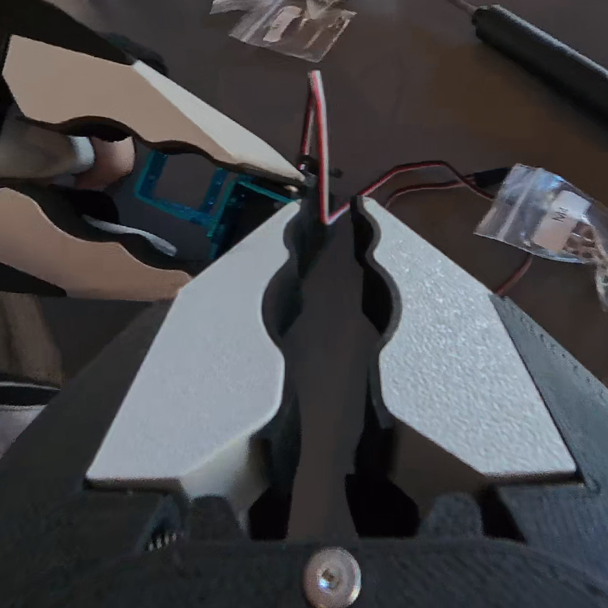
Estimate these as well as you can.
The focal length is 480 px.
Which is nearer to the camera, would you say: the spot at column 111, row 457 or the spot at column 273, row 67?
(A) the spot at column 111, row 457
(B) the spot at column 273, row 67
(A)
Which is nearer to the camera, would you say: the spot at column 250, row 324 or the spot at column 22, row 149?
(A) the spot at column 22, row 149
(B) the spot at column 250, row 324
(B)
Which is nearer to the camera, would you say: the spot at column 154, row 400 or the spot at column 70, row 263?
(A) the spot at column 154, row 400
(B) the spot at column 70, row 263
(A)
Compute the depth of the spot at column 326, row 454 in camera coordinates.
(A) 38 mm
(B) 184 mm
(C) 83 mm
(D) 17 mm
(B)
